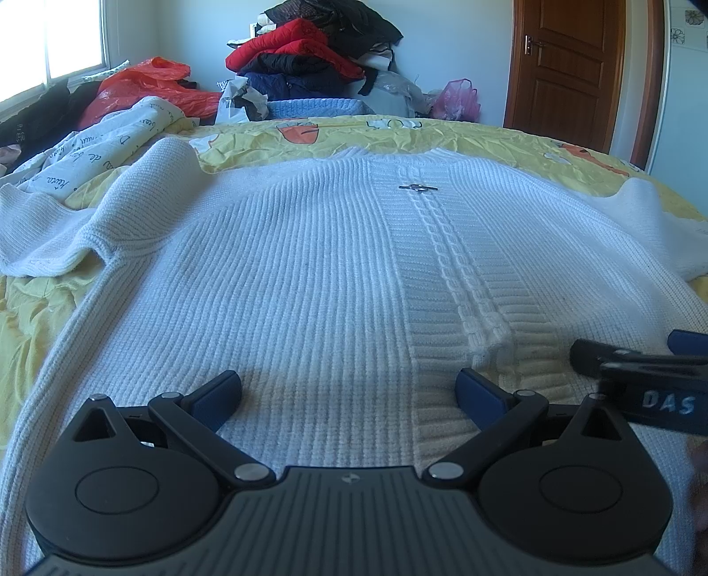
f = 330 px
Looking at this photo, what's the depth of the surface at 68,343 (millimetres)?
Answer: 132 millimeters
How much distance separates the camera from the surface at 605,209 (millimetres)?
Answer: 284 millimeters
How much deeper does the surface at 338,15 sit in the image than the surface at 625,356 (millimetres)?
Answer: 1206 millimeters
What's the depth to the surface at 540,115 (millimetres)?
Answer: 1775 millimeters
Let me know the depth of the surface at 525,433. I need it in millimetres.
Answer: 73 millimeters
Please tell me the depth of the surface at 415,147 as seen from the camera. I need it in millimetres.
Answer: 437 millimeters
